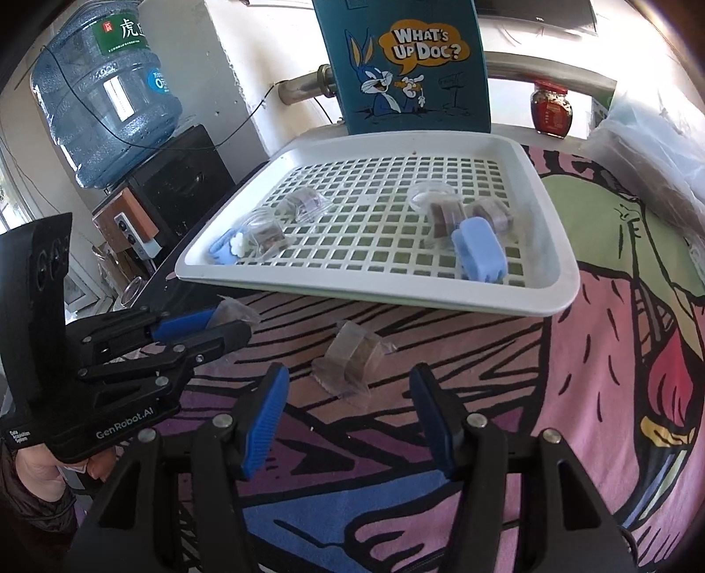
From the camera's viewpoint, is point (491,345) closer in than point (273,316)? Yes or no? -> yes
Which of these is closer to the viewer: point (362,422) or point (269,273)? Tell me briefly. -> That would be point (362,422).
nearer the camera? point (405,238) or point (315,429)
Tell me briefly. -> Going with point (315,429).
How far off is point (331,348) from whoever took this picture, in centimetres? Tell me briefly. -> Roughly 14.3 centimeters.
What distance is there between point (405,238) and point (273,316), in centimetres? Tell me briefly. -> Around 11.4 centimeters.
